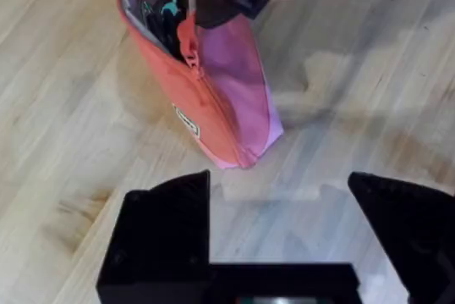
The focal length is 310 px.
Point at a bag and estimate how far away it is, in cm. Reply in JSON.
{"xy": [210, 74], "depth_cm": 24.2}
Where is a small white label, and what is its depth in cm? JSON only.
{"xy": [193, 127], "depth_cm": 28.8}
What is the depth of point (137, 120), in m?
0.336
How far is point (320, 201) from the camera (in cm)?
29.8
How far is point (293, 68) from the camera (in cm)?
33.4
